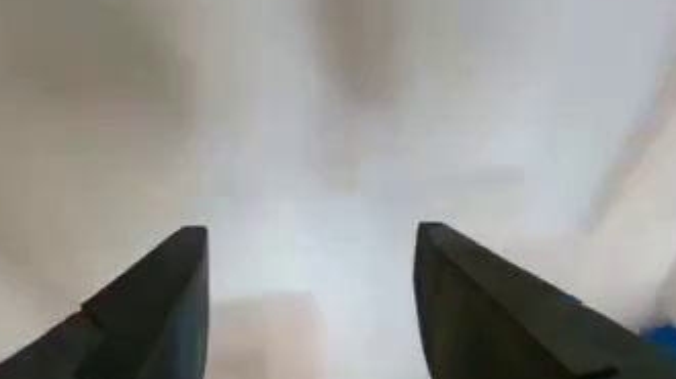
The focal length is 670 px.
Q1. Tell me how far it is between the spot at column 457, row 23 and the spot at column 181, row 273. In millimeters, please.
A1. 58

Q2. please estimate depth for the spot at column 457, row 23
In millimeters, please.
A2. 106

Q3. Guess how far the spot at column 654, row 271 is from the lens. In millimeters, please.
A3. 172

